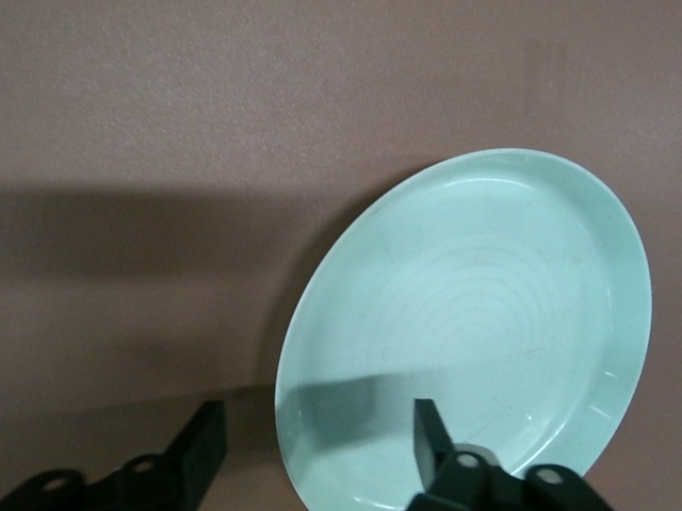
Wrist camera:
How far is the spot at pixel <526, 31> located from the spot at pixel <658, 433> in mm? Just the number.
243

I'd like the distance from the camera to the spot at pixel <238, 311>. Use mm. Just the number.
152

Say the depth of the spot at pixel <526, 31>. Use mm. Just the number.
168

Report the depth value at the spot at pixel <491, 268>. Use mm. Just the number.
183

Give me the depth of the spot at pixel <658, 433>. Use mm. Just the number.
248

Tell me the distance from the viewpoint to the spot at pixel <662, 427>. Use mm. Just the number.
248

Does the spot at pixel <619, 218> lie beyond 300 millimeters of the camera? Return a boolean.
false

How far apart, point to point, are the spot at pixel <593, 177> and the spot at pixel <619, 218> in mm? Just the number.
28

